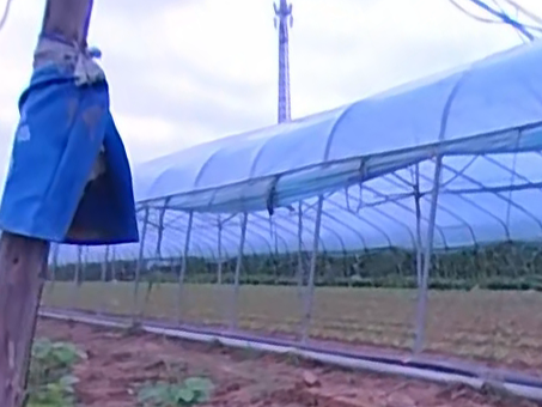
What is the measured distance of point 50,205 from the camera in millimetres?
993

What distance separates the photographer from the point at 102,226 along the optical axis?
3.436ft

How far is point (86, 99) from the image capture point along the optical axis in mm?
893

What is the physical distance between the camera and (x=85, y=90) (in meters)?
0.894

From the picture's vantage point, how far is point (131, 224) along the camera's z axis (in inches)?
42.14

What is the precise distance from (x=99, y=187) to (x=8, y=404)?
0.984 ft

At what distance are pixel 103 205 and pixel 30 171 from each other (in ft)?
0.433

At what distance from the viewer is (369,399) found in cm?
270.8

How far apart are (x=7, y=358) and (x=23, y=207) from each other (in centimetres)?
19.0

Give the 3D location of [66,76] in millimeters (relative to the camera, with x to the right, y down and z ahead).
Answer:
(-251, -156, 920)

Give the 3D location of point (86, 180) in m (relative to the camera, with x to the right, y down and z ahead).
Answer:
(-0.243, -0.031, 0.993)

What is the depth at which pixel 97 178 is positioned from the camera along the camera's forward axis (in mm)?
982

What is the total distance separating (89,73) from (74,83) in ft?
0.086

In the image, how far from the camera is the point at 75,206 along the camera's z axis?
39.32 inches

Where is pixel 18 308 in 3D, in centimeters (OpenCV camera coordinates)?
(-33.0, 13.7, 98.3)

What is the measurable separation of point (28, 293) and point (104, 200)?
0.158 m

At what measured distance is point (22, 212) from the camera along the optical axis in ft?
3.122
